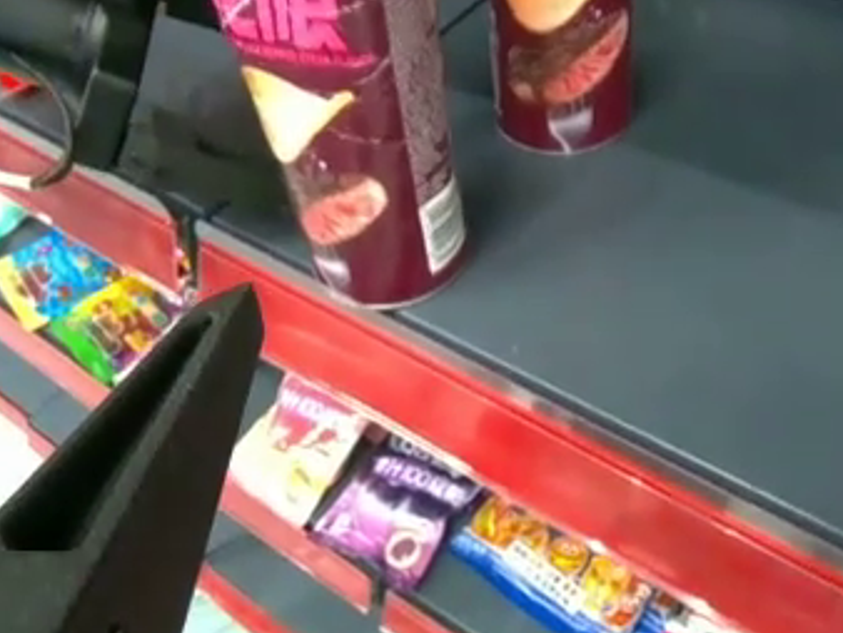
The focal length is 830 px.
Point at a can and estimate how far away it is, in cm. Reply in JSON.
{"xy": [547, 93], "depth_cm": 35.8}
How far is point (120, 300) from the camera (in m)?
0.918
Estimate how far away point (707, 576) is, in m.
0.271
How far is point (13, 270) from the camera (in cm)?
94.6
